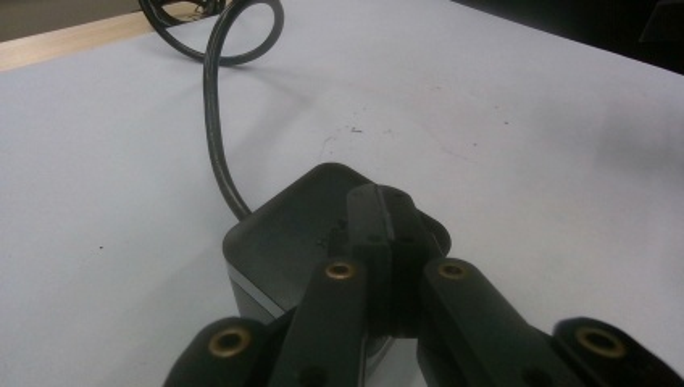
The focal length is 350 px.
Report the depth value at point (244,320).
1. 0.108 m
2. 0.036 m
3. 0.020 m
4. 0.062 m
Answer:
4
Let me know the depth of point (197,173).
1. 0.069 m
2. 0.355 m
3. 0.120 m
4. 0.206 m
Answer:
4
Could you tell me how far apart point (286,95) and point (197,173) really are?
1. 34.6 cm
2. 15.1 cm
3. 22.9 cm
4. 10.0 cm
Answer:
4
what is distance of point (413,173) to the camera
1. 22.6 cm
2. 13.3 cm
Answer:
1
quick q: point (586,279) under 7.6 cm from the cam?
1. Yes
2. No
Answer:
2
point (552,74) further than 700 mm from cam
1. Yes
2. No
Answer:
2
